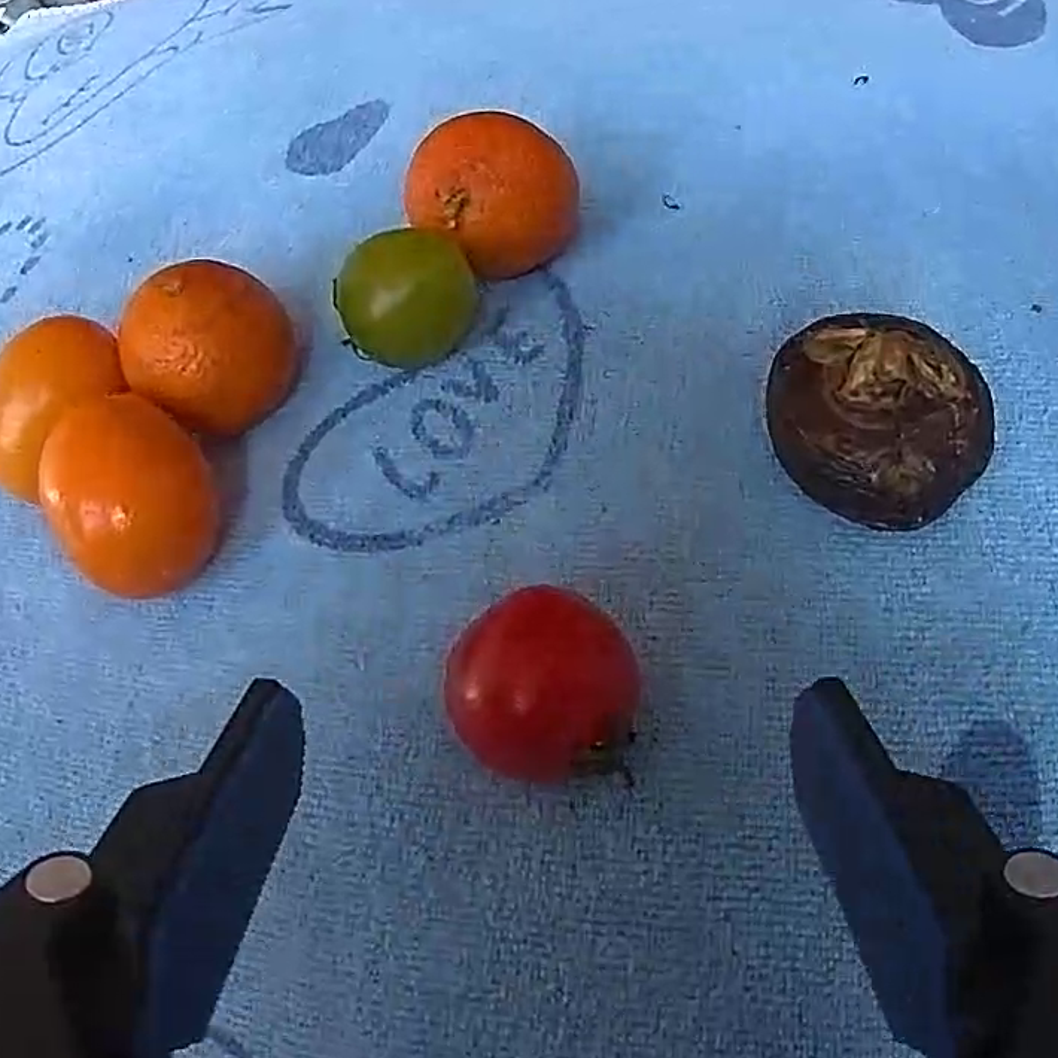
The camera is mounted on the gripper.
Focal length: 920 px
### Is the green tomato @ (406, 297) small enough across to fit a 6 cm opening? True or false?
True.

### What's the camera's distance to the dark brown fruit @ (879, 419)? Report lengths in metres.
0.141 m.

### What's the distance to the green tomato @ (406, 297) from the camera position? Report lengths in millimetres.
183 mm.

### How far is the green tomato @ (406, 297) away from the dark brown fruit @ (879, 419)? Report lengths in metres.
0.096 m.

